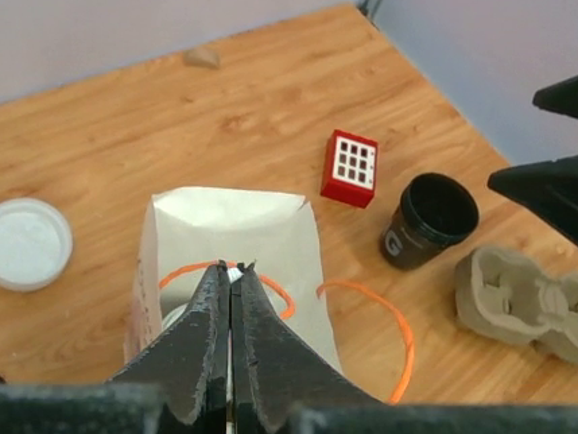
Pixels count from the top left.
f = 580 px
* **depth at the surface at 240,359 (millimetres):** 88
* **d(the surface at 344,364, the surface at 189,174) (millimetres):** 297
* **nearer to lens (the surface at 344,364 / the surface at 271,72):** surface at 344,364
